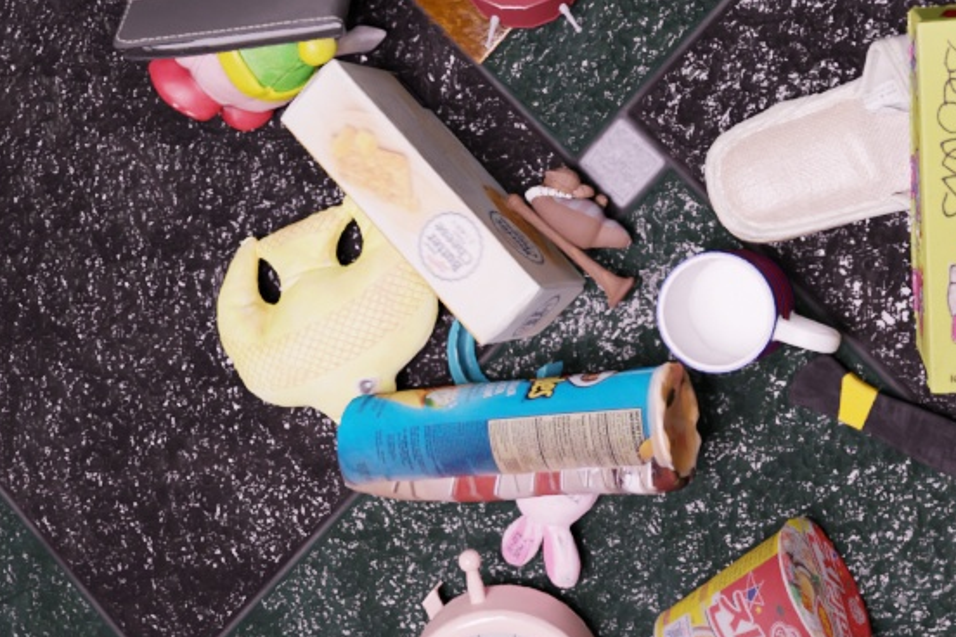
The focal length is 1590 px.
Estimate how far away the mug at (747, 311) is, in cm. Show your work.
Endpoints: (659, 334), (839, 335)
Actual size ≈ 11.4 cm
Apparent size = sqrt((839 - 659)^2 + (335 - 334)^2) = 180 px
Distance from the camera = focal length * actual size / apparent size = 1590 * 11.4 / 180 = 100.7 cm
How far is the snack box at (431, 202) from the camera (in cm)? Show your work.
Endpoints: (316, 72), (546, 326)
Actual size ≈ 22.8 cm
Apparent size = sqrt((546 - 316)^2 + (326 - 72)^2) = 343 px
Distance from the camera = focal length * actual size / apparent size = 1590 * 22.8 / 343 = 105.7 cm
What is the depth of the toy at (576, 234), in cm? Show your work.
Endpoints: (511, 195), (622, 301)
Actual size ≈ 10.2 cm
Apparent size = sqrt((622 - 511)^2 + (301 - 195)^2) = 153 px
Distance from the camera = focal length * actual size / apparent size = 1590 * 10.2 / 153 = 106.0 cm
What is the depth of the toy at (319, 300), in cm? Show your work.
Endpoints: (249, 238), (387, 391)
Actual size ≈ 14.3 cm
Apparent size = sqrt((387 - 249)^2 + (391 - 238)^2) = 206 px
Distance from the camera = focal length * actual size / apparent size = 1590 * 14.3 / 206 = 110.4 cm
